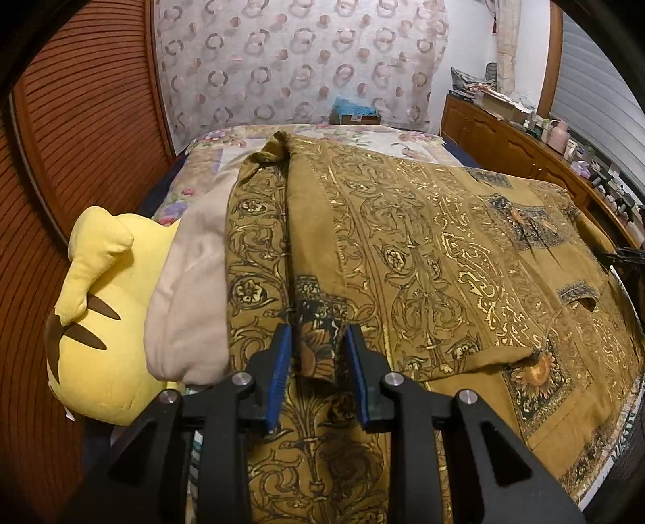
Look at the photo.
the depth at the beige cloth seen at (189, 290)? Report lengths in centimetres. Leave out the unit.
14.4
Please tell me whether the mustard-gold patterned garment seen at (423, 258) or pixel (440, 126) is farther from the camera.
pixel (440, 126)
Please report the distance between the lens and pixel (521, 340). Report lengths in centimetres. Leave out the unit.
14.4
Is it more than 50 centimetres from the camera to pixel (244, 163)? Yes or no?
no
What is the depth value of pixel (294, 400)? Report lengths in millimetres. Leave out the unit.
108
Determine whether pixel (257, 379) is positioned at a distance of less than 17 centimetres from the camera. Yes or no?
yes
